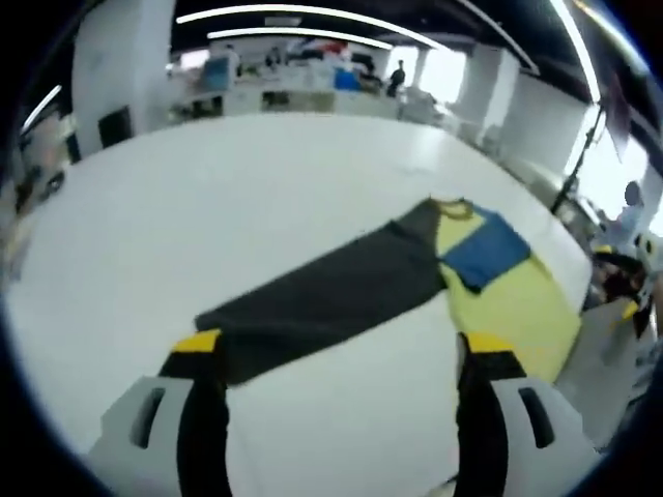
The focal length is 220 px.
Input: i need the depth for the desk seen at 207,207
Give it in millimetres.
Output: 330 millimetres
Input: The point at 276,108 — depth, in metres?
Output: 3.788 metres
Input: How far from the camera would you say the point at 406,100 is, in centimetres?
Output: 219.7 centimetres
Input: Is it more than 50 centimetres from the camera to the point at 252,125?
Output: yes
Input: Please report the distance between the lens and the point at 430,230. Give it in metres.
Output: 0.370 metres
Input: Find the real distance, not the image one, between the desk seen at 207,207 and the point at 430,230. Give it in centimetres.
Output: 39.3 centimetres
